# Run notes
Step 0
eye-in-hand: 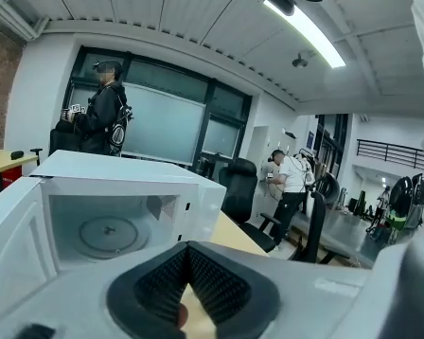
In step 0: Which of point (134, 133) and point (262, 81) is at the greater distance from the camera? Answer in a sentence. Of point (134, 133) and point (262, 81), the one with the larger depth is point (262, 81).
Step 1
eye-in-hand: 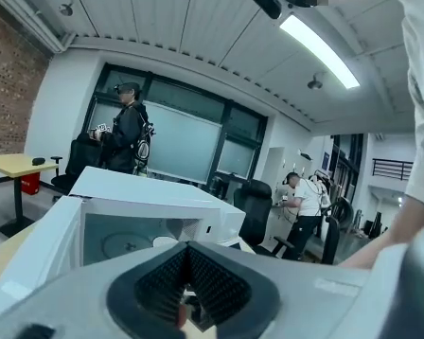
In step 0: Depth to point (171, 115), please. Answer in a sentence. The distance between the lens and point (171, 115) is 2.47 metres.
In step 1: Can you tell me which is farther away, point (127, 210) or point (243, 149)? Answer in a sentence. Between point (243, 149) and point (127, 210), the one that lies farther from the camera is point (243, 149).
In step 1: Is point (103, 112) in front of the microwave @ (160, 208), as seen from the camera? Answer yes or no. no
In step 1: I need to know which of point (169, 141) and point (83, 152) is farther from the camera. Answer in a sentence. Of point (169, 141) and point (83, 152), the one with the larger depth is point (169, 141).
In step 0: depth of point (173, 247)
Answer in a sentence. Looking through the camera, point (173, 247) is about 0.09 metres away.
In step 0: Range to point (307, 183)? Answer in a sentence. Looking through the camera, point (307, 183) is about 1.86 metres away.
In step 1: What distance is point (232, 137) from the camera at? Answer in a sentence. The depth of point (232, 137) is 2.95 metres.
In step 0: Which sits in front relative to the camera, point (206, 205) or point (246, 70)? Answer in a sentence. Between point (206, 205) and point (246, 70), the one closer to the camera is point (206, 205).
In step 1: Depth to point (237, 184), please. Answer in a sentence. The camera sees point (237, 184) at a depth of 3.07 metres.
